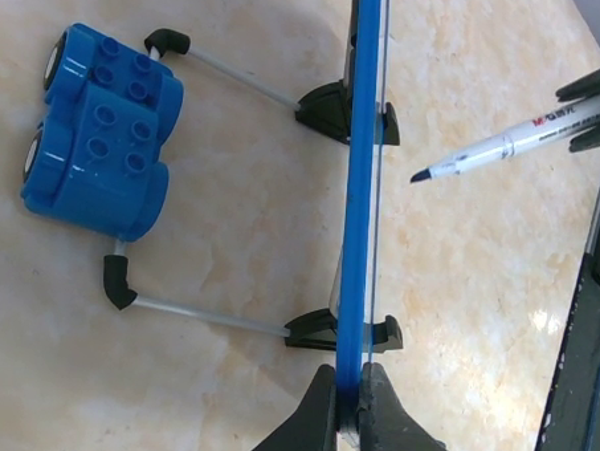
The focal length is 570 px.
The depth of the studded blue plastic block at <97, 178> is 9.3 inches.
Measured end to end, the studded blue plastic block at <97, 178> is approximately 3.3 inches.
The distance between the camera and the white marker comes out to 7.5 inches.
